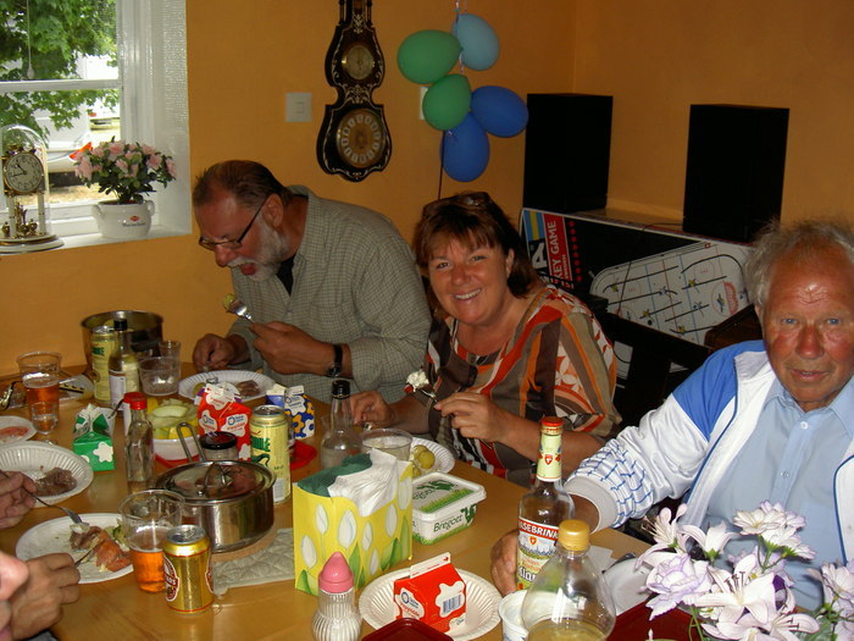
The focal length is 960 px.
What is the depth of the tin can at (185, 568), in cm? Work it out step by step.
Edges: (182, 524), (190, 613)
Physical size ≈ 12.7 cm
Size in the image = √((190 - 182)² + (613 - 524)²) = 89 px
Distance = focal length × physical size / size in the image = 960 × 12.7 / 89 = 137.0 cm
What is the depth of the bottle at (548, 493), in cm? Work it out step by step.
Edges: (562, 421), (518, 588)
Physical size ≈ 24.0 cm
Size in the image = √((562 - 518)² + (588 - 421)²) = 173 px
Distance = focal length × physical size / size in the image = 960 × 24.0 / 173 = 133.2 cm
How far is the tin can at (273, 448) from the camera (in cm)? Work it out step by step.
Edges: (273, 405), (275, 503)
Physical size ≈ 17.4 cm
Size in the image = √((275 - 273)² + (503 - 405)²) = 98 px
Distance = focal length × physical size / size in the image = 960 × 17.4 / 98 = 170.4 cm
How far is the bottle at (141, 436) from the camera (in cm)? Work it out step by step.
Edges: (136, 392), (141, 490)
Physical size ≈ 18.5 cm
Size in the image = √((141 - 136)² + (490 - 392)²) = 98 px
Distance = focal length × physical size / size in the image = 960 × 18.5 / 98 = 181.2 cm
